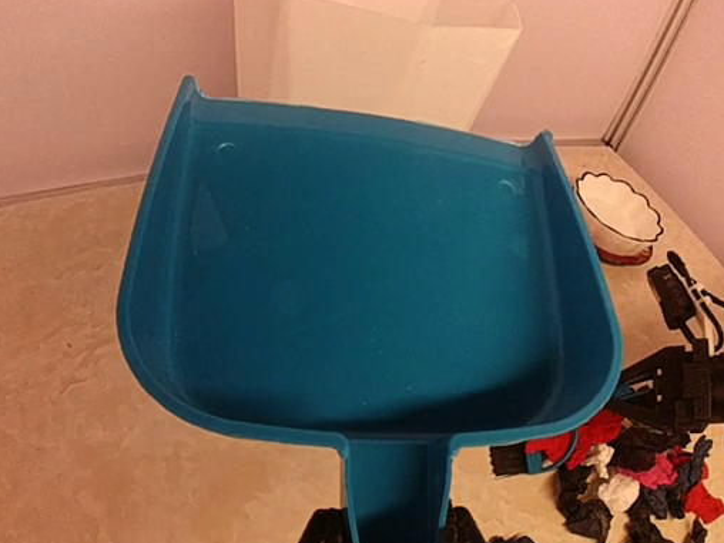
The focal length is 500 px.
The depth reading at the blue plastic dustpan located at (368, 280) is 12.9 cm.
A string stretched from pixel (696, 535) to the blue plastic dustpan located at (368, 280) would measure 45.8 cm.
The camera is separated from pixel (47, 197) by 50.6 cm.
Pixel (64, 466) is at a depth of 32.3 cm.
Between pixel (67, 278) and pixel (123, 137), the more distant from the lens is pixel (123, 137).
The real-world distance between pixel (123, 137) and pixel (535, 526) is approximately 58.8 cm.
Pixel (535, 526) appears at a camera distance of 36.1 cm.
